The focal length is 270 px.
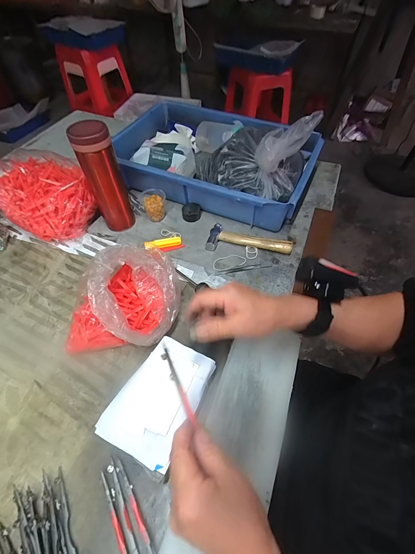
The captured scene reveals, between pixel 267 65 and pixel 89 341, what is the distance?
1.881 metres

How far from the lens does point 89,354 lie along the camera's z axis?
1.288 feet

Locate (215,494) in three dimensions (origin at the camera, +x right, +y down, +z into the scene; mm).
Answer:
(7, 170, 204)

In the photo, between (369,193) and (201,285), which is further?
(369,193)

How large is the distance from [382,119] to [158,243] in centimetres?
219.4

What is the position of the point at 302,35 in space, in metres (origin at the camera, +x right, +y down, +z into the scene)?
(0.623, -1.569, 1.745)

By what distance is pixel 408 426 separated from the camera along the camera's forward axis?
0.660 feet

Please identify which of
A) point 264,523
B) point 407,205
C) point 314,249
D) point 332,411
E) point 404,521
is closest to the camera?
point 404,521

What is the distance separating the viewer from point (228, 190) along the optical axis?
0.488 meters

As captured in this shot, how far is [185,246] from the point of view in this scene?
52.0cm

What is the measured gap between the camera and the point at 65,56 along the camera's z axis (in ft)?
5.748

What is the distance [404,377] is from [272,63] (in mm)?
1919

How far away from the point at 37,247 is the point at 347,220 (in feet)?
4.900

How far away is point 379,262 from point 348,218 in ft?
1.108

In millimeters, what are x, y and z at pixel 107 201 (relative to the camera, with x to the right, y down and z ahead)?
(-185, -140, 504)

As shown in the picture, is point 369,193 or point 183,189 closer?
point 183,189

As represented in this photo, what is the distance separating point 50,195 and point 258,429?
50.0 centimetres

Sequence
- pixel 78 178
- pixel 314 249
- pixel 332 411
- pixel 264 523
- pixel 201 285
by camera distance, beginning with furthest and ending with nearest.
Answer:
pixel 314 249, pixel 78 178, pixel 201 285, pixel 332 411, pixel 264 523

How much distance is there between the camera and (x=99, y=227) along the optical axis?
1.813 ft

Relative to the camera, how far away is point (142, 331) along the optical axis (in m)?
0.400

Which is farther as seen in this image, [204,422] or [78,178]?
[78,178]

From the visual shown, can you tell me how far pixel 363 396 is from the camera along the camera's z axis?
0.251 m

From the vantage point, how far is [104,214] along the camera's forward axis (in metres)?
0.526
